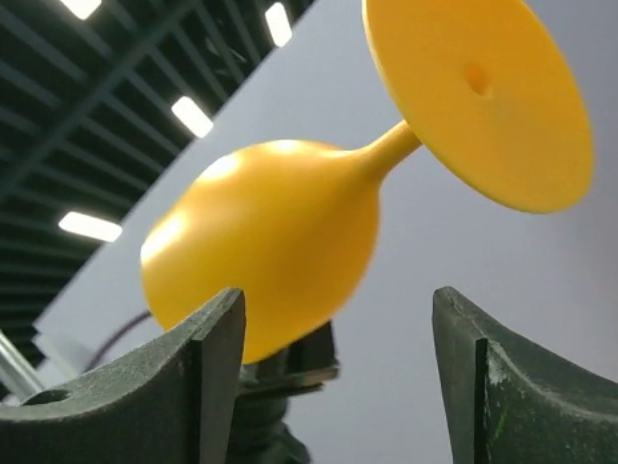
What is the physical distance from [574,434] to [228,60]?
314.9 cm

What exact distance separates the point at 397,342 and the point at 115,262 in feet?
1.588

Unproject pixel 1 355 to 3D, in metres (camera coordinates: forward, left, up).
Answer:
(0.769, 0.439, -0.177)

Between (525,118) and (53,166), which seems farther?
(53,166)

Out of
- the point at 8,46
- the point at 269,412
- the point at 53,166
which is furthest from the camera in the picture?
the point at 53,166

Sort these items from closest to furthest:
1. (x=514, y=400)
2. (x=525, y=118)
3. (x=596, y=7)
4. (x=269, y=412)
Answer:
(x=514, y=400)
(x=525, y=118)
(x=269, y=412)
(x=596, y=7)

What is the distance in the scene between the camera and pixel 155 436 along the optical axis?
79 millimetres

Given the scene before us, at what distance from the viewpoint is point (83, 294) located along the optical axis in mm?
901

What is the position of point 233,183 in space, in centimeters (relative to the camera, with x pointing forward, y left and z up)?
(19.0, 2.7, 1.7)

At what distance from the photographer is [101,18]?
2.151 metres

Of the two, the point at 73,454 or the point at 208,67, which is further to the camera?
the point at 208,67

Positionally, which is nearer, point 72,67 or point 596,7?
point 596,7

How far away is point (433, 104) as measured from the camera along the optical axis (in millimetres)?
111

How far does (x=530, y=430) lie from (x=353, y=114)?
30.32 inches

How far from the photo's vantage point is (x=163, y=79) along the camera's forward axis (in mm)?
2729

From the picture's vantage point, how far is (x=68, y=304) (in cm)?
90.5

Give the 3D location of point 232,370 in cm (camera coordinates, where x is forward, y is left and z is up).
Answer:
(13.1, 1.9, -3.4)

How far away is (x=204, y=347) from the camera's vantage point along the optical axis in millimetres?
105

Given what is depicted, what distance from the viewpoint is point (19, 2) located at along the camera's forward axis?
6.121ft

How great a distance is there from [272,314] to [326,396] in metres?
0.631

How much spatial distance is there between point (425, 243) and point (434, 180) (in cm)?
9.5

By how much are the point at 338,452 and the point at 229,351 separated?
2.344 feet

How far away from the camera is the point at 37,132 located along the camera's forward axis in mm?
2363
